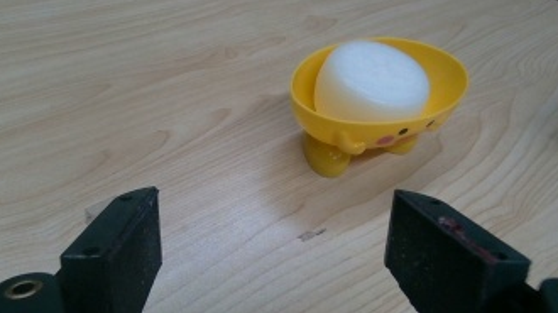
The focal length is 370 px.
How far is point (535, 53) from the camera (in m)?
0.369
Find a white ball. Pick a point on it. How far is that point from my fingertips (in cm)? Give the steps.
Where the fingertips would meet: pixel (269, 217), depth ≈ 11.4 cm
White ball: pixel (371, 82), depth ≈ 20.8 cm
Ahead = object depth − fingertip depth = 20.8 − 11.4 = 9.4 cm
Right of the fingertips ≈ 6.6 cm
Down from the fingertips ≈ -7.1 cm
Distance = √(ahead² + right² + down²) = √(9.4² + 6.6² + (-7.1)²) = 13.5 cm
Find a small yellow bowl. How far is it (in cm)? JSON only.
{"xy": [337, 139], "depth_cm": 21.3}
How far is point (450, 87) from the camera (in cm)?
24.3
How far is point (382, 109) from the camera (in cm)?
20.4
